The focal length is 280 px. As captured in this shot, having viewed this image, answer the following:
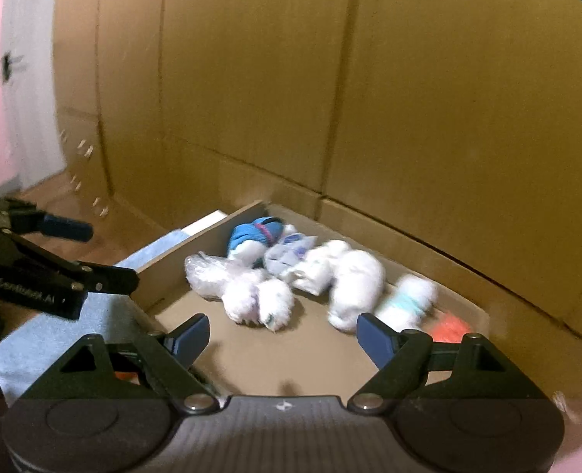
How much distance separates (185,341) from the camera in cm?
9.6

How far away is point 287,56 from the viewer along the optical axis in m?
0.272

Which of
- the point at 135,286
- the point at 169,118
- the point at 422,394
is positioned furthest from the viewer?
the point at 169,118

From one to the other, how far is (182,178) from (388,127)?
0.374 m

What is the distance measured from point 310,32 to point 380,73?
0.282 feet

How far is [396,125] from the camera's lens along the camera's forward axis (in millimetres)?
244

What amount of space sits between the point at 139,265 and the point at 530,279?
0.438 metres

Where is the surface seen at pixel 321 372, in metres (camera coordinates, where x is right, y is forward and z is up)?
(0.028, 0.238, -0.122)

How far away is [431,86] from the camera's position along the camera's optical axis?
20.6 cm

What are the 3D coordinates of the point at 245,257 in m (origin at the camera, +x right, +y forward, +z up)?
(-0.049, 0.309, -0.022)

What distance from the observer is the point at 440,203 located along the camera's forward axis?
25.2 cm

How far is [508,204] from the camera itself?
206mm

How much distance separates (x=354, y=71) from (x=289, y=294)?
22.3cm

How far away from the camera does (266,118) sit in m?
0.329

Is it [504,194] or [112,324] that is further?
[112,324]

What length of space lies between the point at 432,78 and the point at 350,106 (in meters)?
0.088

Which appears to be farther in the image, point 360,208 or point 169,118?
point 169,118

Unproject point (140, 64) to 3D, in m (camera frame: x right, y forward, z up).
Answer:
(-0.279, 0.419, 0.328)

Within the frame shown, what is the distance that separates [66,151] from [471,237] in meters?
1.448

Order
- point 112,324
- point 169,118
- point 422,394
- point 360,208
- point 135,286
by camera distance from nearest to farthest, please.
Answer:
point 422,394 < point 135,286 < point 112,324 < point 360,208 < point 169,118

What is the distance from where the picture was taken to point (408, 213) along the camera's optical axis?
10.98 inches

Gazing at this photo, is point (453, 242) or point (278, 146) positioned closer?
point (453, 242)

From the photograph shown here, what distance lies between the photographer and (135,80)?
0.453m
